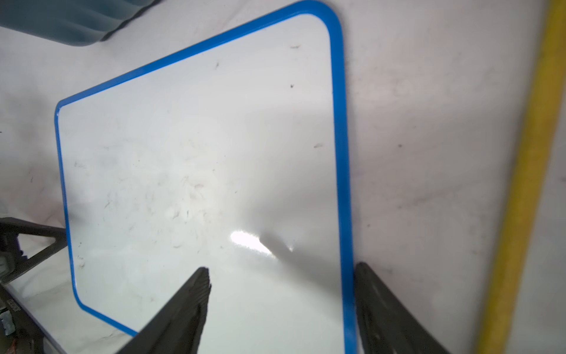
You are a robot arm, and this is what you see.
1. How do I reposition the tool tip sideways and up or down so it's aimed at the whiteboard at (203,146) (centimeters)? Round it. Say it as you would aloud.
five centimetres left / four centimetres up
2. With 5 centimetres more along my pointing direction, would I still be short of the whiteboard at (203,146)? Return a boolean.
true
